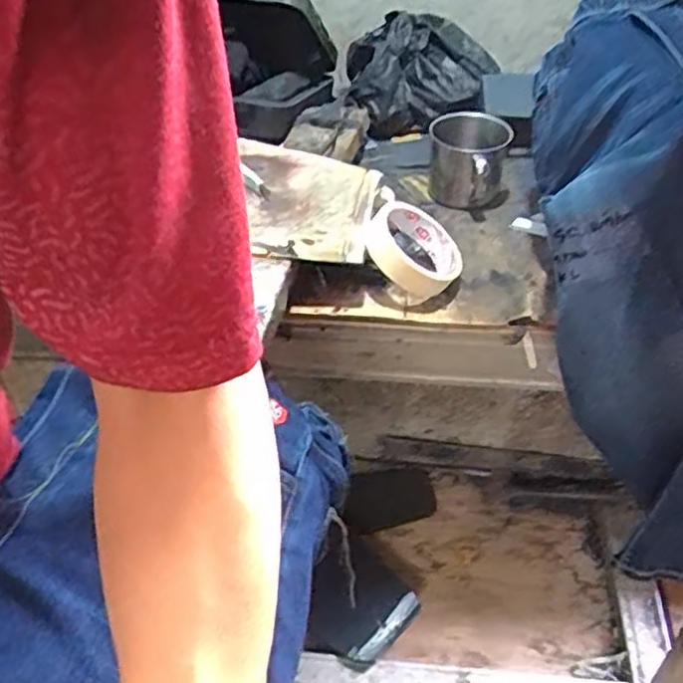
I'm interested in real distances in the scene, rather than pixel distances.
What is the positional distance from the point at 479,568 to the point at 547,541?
0.473ft

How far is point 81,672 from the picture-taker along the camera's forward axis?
0.362m

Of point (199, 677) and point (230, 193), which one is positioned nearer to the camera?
point (230, 193)

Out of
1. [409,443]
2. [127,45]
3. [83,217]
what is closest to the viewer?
[127,45]

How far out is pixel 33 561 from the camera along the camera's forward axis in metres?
0.406

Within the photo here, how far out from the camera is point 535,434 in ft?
4.673

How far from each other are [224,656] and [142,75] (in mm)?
223

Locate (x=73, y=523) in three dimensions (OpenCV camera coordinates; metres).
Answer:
(-0.160, 0.108, 0.422)

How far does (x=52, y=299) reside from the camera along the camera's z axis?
0.282m

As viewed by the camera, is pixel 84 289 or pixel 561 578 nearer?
pixel 84 289

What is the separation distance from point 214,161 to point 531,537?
4.297 ft

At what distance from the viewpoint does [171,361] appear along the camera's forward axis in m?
0.278

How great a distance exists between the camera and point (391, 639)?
1.188 meters

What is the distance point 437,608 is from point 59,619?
1.021 meters

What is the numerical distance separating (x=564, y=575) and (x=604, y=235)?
102.7 cm

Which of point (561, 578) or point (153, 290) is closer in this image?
point (153, 290)

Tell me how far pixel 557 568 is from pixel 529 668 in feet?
0.739

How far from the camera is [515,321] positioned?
0.608 metres

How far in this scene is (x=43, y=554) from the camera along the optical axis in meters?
0.408

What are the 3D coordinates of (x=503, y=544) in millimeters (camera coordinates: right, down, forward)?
(320, 401, 1402)

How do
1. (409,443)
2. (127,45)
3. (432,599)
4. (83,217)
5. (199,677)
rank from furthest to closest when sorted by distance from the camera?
(409,443) > (432,599) > (199,677) > (83,217) > (127,45)

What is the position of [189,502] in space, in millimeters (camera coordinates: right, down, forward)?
(-63, 66, 292)

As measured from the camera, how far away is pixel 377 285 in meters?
0.643
